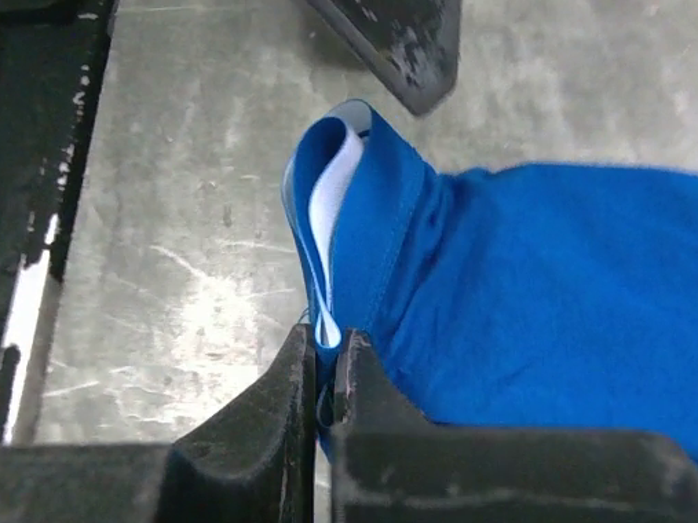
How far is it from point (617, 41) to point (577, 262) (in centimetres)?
9.0

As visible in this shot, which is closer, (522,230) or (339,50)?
(522,230)

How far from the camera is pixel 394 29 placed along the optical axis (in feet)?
0.419

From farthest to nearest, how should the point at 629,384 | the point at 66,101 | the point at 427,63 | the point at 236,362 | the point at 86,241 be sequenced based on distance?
1. the point at 66,101
2. the point at 86,241
3. the point at 236,362
4. the point at 629,384
5. the point at 427,63

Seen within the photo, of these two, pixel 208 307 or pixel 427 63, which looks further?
pixel 208 307

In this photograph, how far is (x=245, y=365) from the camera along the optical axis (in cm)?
18.3

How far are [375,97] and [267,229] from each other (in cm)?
6.1

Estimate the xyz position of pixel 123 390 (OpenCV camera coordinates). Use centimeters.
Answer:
(-7.0, 4.0, 18.5)

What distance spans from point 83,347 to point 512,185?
14.5 centimetres

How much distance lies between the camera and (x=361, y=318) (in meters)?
0.151

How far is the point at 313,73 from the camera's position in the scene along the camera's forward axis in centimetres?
22.0

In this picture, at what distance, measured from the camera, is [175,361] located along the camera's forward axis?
7.34 inches

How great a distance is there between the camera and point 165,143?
0.711 feet

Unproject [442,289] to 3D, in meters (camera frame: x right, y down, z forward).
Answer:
(0.027, 0.008, 0.171)

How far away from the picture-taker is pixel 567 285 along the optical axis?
6.62 inches

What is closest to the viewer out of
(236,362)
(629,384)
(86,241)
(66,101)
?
(629,384)

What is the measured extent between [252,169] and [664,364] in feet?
0.464

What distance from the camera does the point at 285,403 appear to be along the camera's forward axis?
96 mm

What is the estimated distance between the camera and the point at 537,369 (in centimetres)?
16.1

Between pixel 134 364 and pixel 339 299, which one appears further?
pixel 134 364

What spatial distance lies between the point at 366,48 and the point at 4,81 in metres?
0.177

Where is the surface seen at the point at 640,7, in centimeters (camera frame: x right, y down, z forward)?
(10.5, -9.1, 21.2)

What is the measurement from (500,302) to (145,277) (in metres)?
0.114
